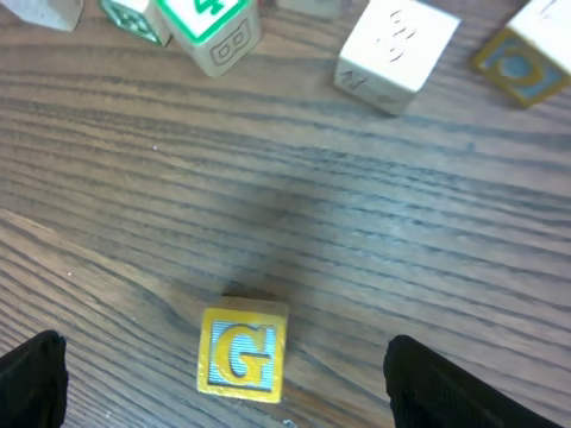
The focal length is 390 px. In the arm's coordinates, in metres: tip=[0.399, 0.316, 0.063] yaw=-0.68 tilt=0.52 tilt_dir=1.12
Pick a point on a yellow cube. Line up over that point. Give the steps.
Yellow cube: pixel (242, 348)
Going straight down, the gripper lands at: (249, 321)
Error right in the image ≈ -0.002 m
Error up in the image ≈ -0.010 m
Image right, in the arm's axes = (cos(yaw), sin(yaw)) = (cos(-0.68), sin(-0.68)) = (0.778, -0.629)
Image up, in the arm's axes = (-sin(yaw), cos(yaw)) = (0.629, 0.778)
Move = error right × image right + error up × image up = -0.002 × (0.778, -0.629) + (-0.010) × (0.629, 0.778) = (-0.008, -0.007) m
Goal = tip + move = (0.399, 0.316) + (-0.008, -0.007) = (0.391, 0.309) m
Length of the move = √((-0.008)² + (-0.007)²) = 0.011 m
Lined up before moving (within 0.02 m)? 0.011 < 0.02, so yes
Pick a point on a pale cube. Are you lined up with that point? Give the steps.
Pale cube: pixel (144, 25)
Going straight down, the gripper lands at: (249, 321)
Error right in the image ≈ -0.048 m
Error up in the image ≈ 0.121 m
Image right, in the arm's axes = (cos(yaw), sin(yaw)) = (cos(-0.68), sin(-0.68)) = (0.778, -0.629)
Image up, in the arm's axes = (-sin(yaw), cos(yaw)) = (0.629, 0.778)
Move = error right × image right + error up × image up = -0.048 × (0.778, -0.629) + 0.121 × (0.629, 0.778) = (0.039, 0.124) m
Goal = tip + move = (0.399, 0.316) + (0.039, 0.124) = (0.438, 0.440) m
Length of the move = √(0.039² + 0.124²) = 0.130 m
Lined up (within 0.02 m)? 0.130 ≥ 0.02, so no
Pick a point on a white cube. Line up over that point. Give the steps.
White cube: pixel (402, 31)
Going straight down, the gripper lands at: (249, 321)
Error right in the image ≈ 0.054 m
Error up in the image ≈ 0.102 m
Image right, in the arm's axes = (cos(yaw), sin(yaw)) = (cos(-0.68), sin(-0.68)) = (0.778, -0.629)
Image up, in the arm's axes = (-sin(yaw), cos(yaw)) = (0.629, 0.778)
Move = error right × image right + error up × image up = 0.054 × (0.778, -0.629) + 0.102 × (0.629, 0.778) = (0.106, 0.045) m
Goal = tip + move = (0.399, 0.316) + (0.106, 0.045) = (0.505, 0.361) m
Length of the move = √(0.106² + 0.045²) = 0.115 m
Lined up before moving (within 0.02 m)? 0.115 ≥ 0.02, so no
